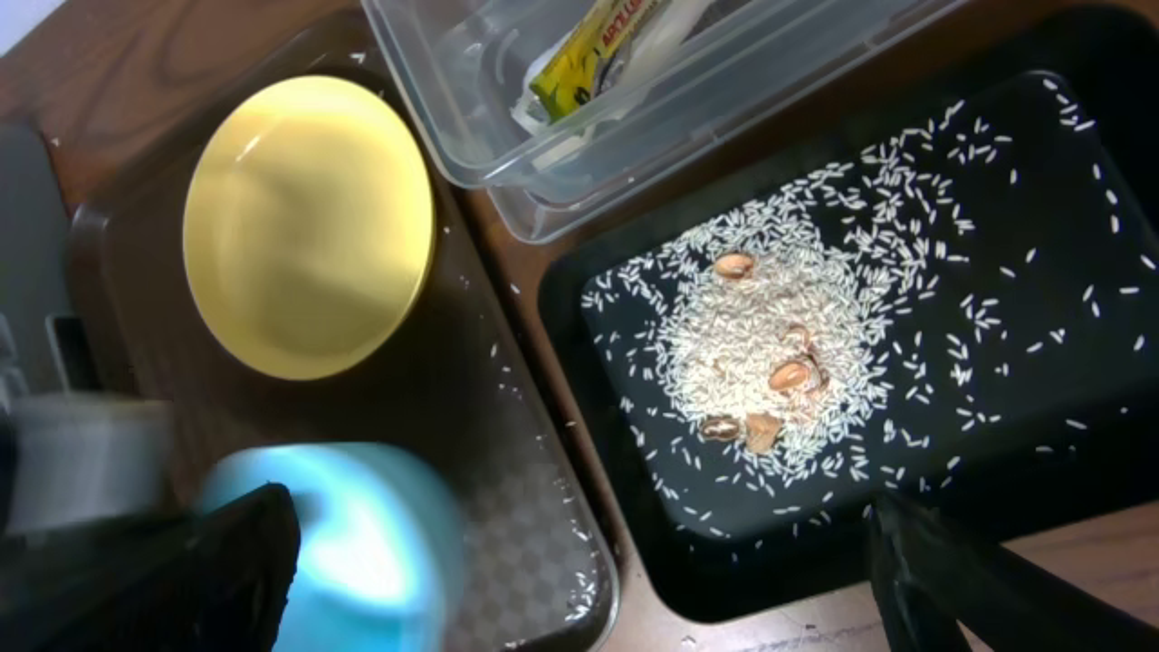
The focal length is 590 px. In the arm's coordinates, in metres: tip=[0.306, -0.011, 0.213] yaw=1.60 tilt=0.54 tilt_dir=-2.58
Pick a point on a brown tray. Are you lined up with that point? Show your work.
Brown tray: pixel (440, 399)
Spot straight below the gripper: (701, 404)
Gap right in the picture ≈ -0.151 m
Gap up in the picture ≈ -0.002 m
Picture right, in the arm's axes = (cos(yaw), sin(yaw)) = (cos(1.60), sin(1.60)) = (-0.029, 1.000)
Picture up, in the arm's axes = (-sin(yaw), cos(yaw)) = (-1.000, -0.029)
Move = gap right · picture right + gap up · picture up = -0.151 · (-0.029, 1.000) + (-0.002) · (-1.000, -0.029) = (0.006, -0.151) m
Goal = tip + move = (0.306, -0.011) + (0.006, -0.151) = (0.312, -0.162) m
Distance to move = √(0.006² + (-0.151)²) = 0.151 m
Lined up (within 0.02 m)? 0.151 ≥ 0.02, so no
